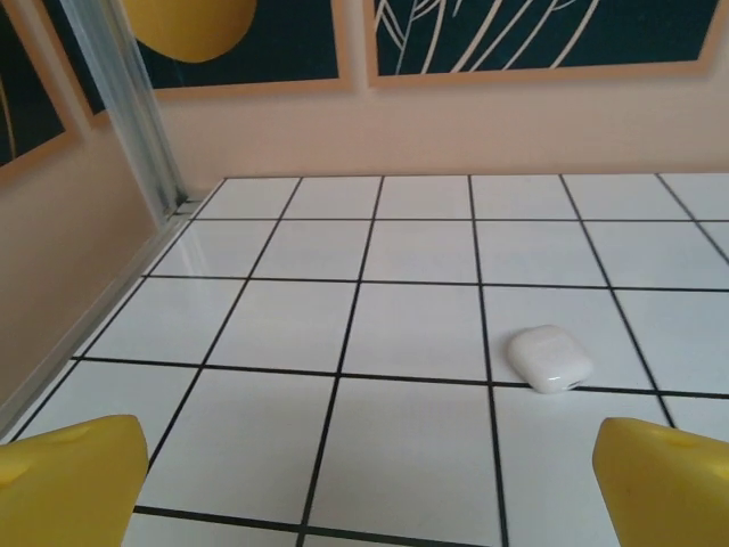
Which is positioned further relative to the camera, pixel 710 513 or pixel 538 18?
pixel 538 18

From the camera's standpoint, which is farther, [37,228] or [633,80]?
[633,80]

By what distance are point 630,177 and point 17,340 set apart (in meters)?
0.608

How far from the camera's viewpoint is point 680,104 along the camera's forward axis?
1.481 ft

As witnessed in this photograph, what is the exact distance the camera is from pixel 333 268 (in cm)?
40.1

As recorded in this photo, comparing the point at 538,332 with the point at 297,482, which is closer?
the point at 297,482

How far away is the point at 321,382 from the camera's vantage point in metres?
0.302

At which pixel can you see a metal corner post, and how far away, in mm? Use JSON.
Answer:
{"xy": [125, 103], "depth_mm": 495}

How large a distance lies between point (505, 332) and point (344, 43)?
0.332 metres

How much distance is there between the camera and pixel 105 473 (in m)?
0.082

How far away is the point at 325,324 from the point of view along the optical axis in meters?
0.346

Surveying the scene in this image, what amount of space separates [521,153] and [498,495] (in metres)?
0.384

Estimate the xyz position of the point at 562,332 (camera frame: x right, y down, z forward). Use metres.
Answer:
(0.133, 0.037, 0.298)

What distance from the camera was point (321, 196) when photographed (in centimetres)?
51.1

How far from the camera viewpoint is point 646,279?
355 mm

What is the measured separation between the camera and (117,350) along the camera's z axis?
1.123 feet

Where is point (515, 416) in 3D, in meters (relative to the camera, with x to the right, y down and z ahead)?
(0.092, 0.084, 0.269)

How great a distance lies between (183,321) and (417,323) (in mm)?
186
